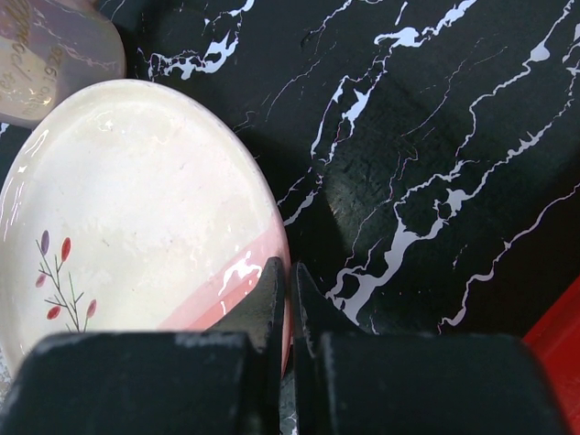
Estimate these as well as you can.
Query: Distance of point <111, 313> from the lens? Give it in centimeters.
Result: Around 20.4 cm.
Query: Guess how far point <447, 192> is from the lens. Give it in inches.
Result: Roughly 6.4 in.
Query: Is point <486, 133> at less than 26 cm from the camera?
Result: Yes
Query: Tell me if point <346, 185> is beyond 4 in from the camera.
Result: Yes
